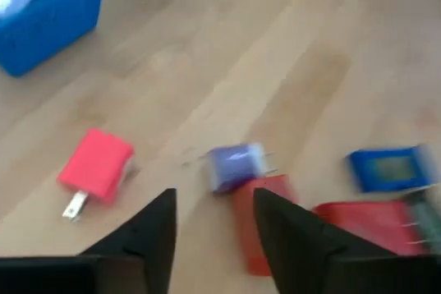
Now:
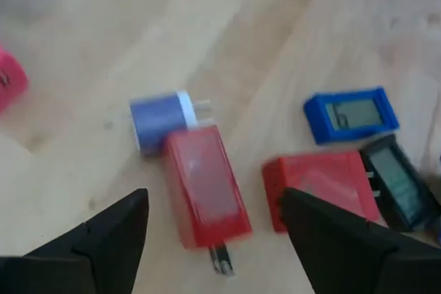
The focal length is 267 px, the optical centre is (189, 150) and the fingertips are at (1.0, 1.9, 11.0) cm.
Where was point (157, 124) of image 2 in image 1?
[234, 169]
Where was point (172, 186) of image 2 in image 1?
[242, 220]
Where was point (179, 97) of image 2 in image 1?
[251, 147]
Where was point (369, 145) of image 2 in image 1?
[405, 197]
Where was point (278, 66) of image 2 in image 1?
[324, 123]
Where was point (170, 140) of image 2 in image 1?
[248, 184]
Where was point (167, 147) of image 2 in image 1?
[243, 188]
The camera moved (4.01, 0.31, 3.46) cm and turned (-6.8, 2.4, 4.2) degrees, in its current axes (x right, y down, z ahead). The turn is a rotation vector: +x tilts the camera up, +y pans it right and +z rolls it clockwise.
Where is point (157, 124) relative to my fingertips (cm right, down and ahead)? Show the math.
Same point in image 1: (234, 169)
Lens distortion: small
Without the rotation = (234, 169) rotated by (6.8, -2.4, -4.2) degrees = (223, 134)
Disparity in x = 223 - 157 = 66 px
Pixels from centre = 223 - 189 = 34 px
Depth = (focal length × move right - pixels from centre × move ahead) / disparity = (267 × 4.01 - 34 × 3.46) / 66 = (1070.67 - 117.64) / 66 = 953.03 / 66 = 14.4 cm
Right of the camera = (x - centre x) × depth / focal length = (157 - 189) × 14.4 / 267 = -1.7 cm
Down from the camera = (y - centre y) × depth / focal length = (124 - 150) × 14.4 / 267 = -1.4 cm
Offset = (right, down, depth) - fingertips = (-1.7, -1.4, 14.4) - (1.0, 1.9, 11.0) = (-2.7, -3.3, 3.4) cm
Between the fingers? no
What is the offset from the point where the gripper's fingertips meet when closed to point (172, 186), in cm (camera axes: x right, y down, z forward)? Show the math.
Same point in image 1: (242, 220)
Lens distortion: small
Without the rotation = (242, 220) rotated by (6.8, -2.4, -4.2) degrees = (233, 183)
Disparity in x = 233 - 172 = 61 px
Pixels from centre = 233 - 189 = 44 px
Depth = (focal length × move right - pixels from centre × move ahead) / disparity = (267 × 4.01 - 44 × 3.46) / 61 = (1070.67 - 152.24) / 61 = 918.43 / 61 = 15.1 cm
Right of the camera = (x - centre x) × depth / focal length = (172 - 189) × 15.1 / 267 = -1.0 cm
Down from the camera = (y - centre y) × depth / focal length = (186 - 150) × 15.1 / 267 = 2.0 cm
Offset = (right, down, depth) - fingertips = (-1.0, 2.0, 15.1) - (1.0, 1.9, 11.0) = (-2.0, 0.1, 4.1) cm
Between the fingers? no
